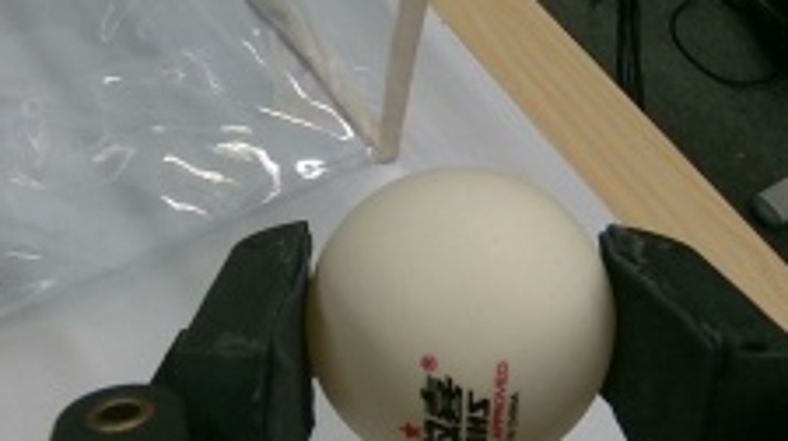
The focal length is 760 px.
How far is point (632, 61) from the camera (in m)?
1.50
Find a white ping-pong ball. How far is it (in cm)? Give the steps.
Pixel: (460, 292)
Endpoints: (309, 322), (611, 322)
Apparent span = 611 - 309 = 302 px
Actual span ≈ 3.5 cm
Distance from the camera = focal length · actual span / apparent span = 760 · 3.5 / 302 = 8.8 cm
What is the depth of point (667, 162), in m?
0.45
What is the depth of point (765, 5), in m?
1.66
